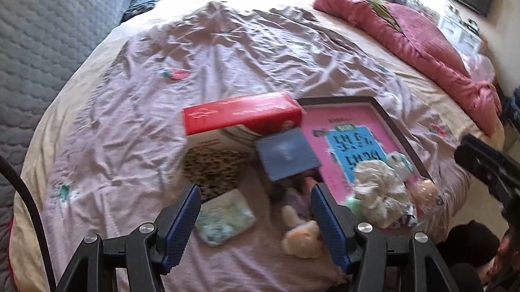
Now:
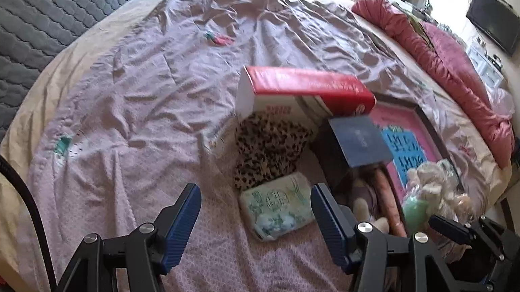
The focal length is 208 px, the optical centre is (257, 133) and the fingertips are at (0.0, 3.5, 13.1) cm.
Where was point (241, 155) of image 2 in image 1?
[189, 181]
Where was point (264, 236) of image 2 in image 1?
[208, 242]
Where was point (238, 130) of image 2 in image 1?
[184, 163]
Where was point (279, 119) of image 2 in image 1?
[211, 149]
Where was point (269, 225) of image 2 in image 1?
[212, 233]
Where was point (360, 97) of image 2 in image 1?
[285, 114]
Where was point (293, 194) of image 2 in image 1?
[230, 208]
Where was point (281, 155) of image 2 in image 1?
[221, 177]
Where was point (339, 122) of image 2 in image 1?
[266, 141]
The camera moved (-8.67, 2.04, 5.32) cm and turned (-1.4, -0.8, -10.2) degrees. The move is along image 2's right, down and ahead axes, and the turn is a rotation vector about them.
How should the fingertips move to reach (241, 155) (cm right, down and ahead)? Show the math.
Match in image 1: (189, 181)
Lens distortion: too large to triangulate
Estimated depth: about 23.8 cm
Right of the camera = (x - centre x) * depth / focal length = (241 - 257) * 23.8 / 208 = -1.8 cm
Down from the camera = (y - centre y) * depth / focal length = (155 - 133) * 23.8 / 208 = 2.5 cm
Offset = (right, down, depth) - fingertips = (-1.8, 2.5, 23.8) - (0.0, 3.5, 13.1) = (-1.8, -1.0, 10.7) cm
Between the fingers? no
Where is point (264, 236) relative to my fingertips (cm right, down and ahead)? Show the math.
Match in image 1: (208, 242)
Lens distortion: too large to triangulate
Estimated depth: about 17.8 cm
Right of the camera: about 0.6 cm
Down from the camera: about 9.8 cm
Offset = (right, down, depth) - fingertips = (0.6, 9.8, 17.8) - (0.0, 3.5, 13.1) = (0.6, 6.3, 4.7) cm
Between the fingers? no
